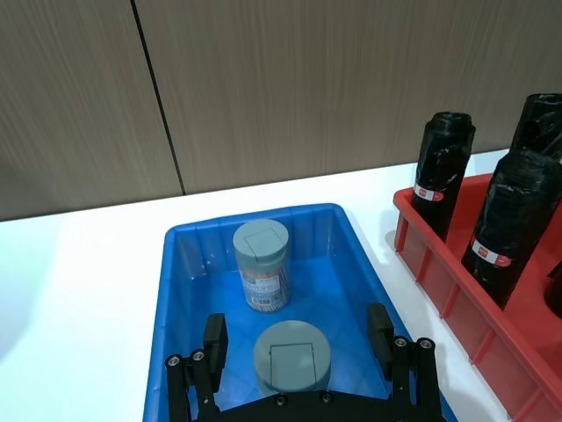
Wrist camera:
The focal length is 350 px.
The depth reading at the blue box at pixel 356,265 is twelve inches.
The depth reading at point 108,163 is eighteen inches.
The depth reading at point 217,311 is thirteen inches.
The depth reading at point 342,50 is seventeen inches.
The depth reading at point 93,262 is sixteen inches.
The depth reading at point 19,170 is eighteen inches.
